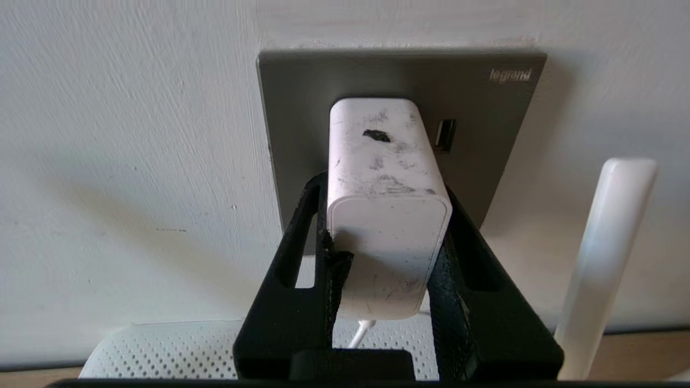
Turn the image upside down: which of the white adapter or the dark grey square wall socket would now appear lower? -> the dark grey square wall socket
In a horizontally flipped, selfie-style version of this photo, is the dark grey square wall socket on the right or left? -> left
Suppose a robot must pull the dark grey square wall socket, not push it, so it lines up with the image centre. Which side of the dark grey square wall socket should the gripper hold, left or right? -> left
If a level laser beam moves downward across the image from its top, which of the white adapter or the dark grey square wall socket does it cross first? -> the dark grey square wall socket
